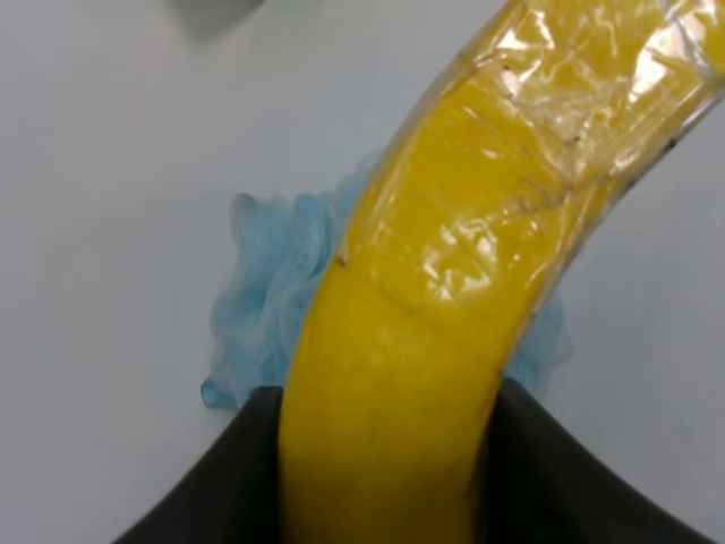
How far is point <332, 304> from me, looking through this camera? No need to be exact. Point <332, 304> sits about 4 inches away.
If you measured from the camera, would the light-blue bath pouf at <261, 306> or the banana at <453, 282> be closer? The banana.
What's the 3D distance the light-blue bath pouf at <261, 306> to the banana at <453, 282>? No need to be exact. About 6 inches.
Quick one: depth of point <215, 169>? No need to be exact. Point <215, 169> sits about 14 inches away.
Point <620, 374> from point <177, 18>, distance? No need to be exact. About 11 inches.
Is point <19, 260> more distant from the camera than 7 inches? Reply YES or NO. YES.
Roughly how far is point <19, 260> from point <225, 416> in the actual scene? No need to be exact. Close to 6 inches.
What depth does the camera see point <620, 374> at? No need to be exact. Estimated at 12 inches.
